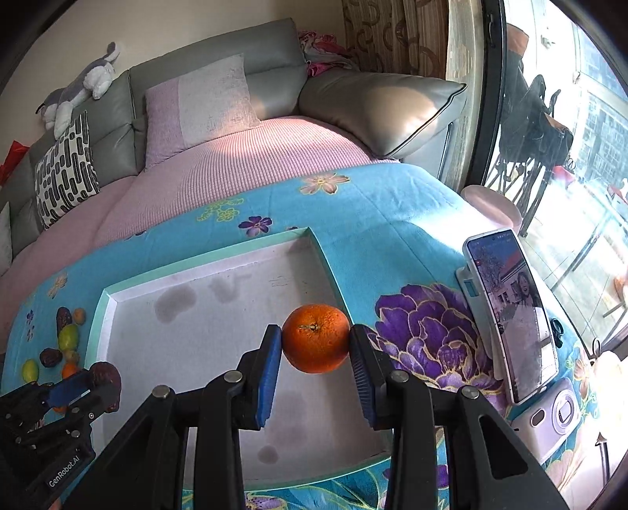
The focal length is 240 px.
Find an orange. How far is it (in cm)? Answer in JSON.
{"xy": [314, 333], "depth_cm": 11.8}
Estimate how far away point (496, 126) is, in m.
0.58
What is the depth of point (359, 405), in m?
0.17
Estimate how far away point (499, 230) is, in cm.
18.6
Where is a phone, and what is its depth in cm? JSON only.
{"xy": [495, 257], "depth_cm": 17.6}
